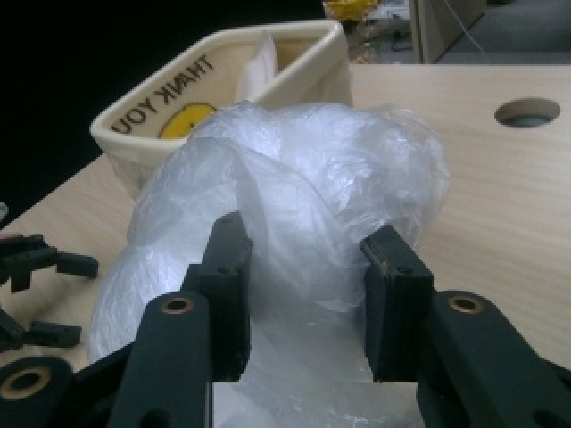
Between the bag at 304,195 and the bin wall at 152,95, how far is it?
approximately 27.8 cm
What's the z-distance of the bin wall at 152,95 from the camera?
approximately 32.4 cm
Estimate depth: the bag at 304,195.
approximately 9.2 cm
